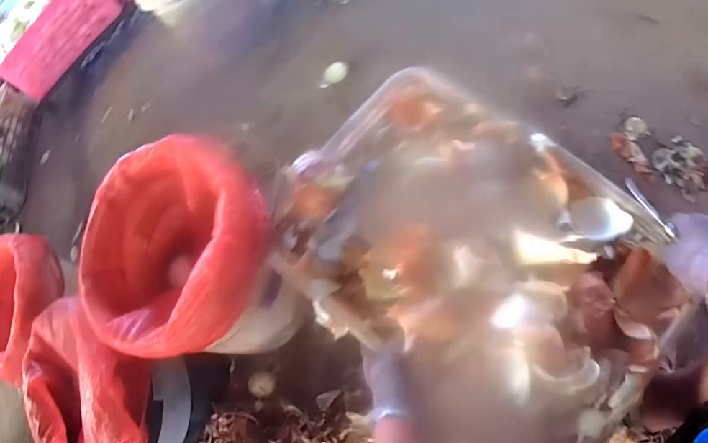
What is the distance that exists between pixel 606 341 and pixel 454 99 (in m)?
0.386

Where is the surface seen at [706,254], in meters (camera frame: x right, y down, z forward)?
(0.341, 0.019, 0.335)

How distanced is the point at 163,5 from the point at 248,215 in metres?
0.713

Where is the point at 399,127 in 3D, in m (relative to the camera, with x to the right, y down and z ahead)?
(0.058, -0.127, 0.591)

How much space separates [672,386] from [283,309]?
24.44 inches

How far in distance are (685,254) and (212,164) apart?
22.87 inches

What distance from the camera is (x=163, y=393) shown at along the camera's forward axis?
25.52 inches

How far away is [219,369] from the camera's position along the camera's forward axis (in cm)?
79.5

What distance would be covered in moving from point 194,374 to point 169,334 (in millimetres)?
286

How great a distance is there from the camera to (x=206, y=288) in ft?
1.709

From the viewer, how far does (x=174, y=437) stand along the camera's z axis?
0.683 metres

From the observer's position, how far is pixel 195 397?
0.744 m

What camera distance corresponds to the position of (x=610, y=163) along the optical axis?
29.53 inches

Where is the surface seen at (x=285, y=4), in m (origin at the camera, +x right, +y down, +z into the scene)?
(-0.233, -0.633, 1.179)

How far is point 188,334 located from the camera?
0.517 m

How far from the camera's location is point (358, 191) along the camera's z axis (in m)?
0.562

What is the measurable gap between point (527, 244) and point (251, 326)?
1.463 ft

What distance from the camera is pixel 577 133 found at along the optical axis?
802mm
